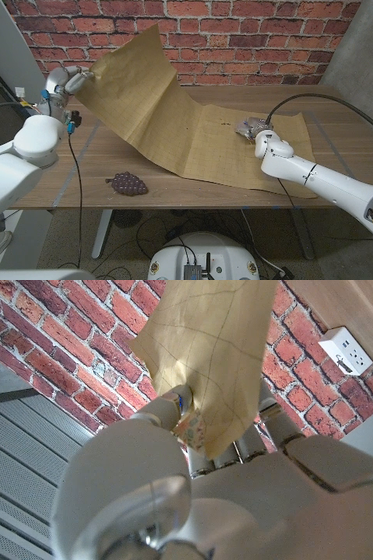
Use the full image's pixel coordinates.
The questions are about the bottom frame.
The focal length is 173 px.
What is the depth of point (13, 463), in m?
1.08
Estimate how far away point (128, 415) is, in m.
0.69
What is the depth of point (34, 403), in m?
1.50
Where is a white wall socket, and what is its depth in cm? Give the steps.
Position in the image: (346, 348)
Edge pixels: (329, 331), (363, 372)
Size in the image = √((363 - 329)² + (372 - 331)²) = 53 px
True size ≈ 15.0 cm
Distance = focal length · true size / size in the image = 173 · 15.0 / 53 = 49.0 cm
